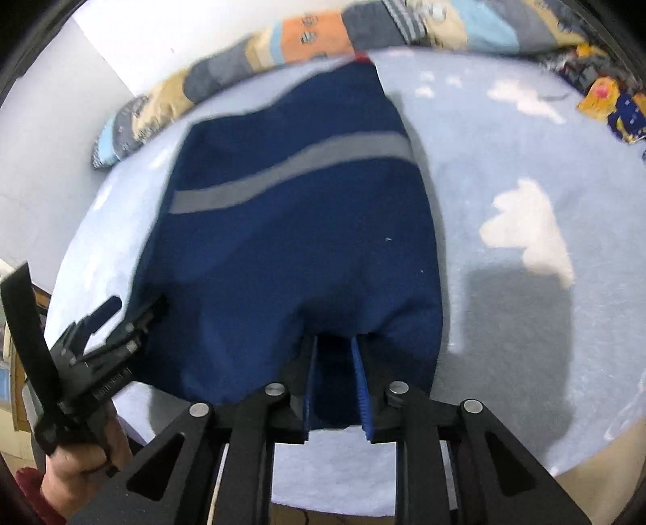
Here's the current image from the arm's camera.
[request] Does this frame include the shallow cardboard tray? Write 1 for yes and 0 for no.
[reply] 0
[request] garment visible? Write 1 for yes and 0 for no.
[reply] 1
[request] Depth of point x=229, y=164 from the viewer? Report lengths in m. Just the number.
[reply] 0.173
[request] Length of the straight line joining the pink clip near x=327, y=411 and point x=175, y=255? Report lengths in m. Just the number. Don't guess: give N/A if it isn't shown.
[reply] N/A
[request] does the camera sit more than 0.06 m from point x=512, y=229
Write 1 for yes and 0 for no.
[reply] 1
